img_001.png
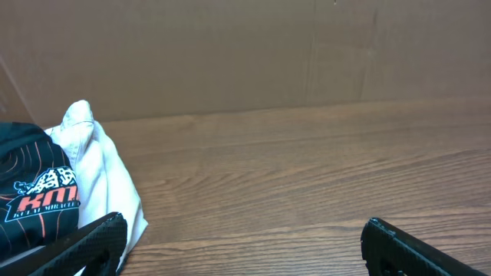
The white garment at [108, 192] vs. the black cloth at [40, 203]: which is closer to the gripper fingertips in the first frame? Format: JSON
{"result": "black cloth"}
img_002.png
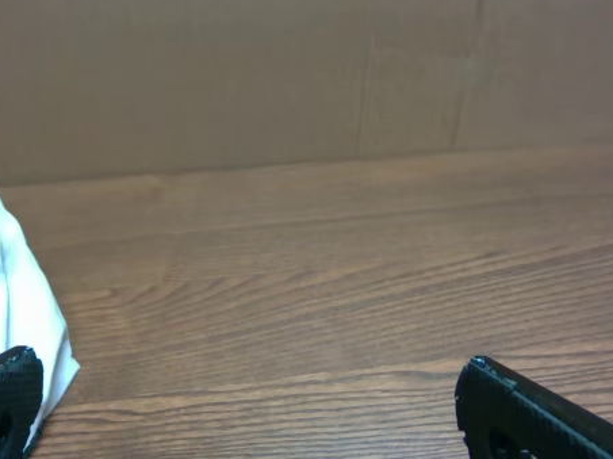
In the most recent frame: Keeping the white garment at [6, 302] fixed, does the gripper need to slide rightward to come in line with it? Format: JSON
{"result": false}
